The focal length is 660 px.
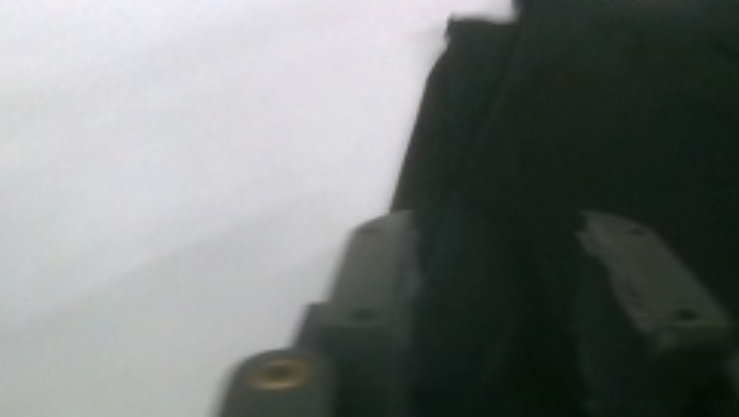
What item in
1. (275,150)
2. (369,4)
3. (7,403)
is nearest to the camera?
(7,403)

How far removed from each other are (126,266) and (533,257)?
81mm

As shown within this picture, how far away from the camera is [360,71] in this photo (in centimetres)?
16.3

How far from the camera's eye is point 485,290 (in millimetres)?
126

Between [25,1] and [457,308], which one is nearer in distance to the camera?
[457,308]

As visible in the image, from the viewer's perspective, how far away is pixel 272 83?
0.158m

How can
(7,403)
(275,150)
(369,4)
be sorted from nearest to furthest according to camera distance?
(7,403)
(275,150)
(369,4)

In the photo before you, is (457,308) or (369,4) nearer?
(457,308)

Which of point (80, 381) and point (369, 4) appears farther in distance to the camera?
point (369, 4)

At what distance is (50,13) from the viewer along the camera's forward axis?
161 mm

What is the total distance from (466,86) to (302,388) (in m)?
0.109

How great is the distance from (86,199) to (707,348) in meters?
0.119

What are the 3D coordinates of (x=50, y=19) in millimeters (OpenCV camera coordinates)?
(-73, -44, 160)

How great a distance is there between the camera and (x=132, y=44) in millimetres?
159

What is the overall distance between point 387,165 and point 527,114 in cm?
3.8

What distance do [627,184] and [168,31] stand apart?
0.116 meters

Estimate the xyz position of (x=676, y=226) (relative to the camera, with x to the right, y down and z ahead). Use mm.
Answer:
(74, 4, 151)

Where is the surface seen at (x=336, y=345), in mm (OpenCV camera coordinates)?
(-4, 16, 77)

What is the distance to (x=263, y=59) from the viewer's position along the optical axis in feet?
0.530

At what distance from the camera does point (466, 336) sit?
0.120 metres

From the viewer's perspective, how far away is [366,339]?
7.6 cm

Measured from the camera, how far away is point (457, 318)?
122mm

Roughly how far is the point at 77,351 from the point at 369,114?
0.260 ft
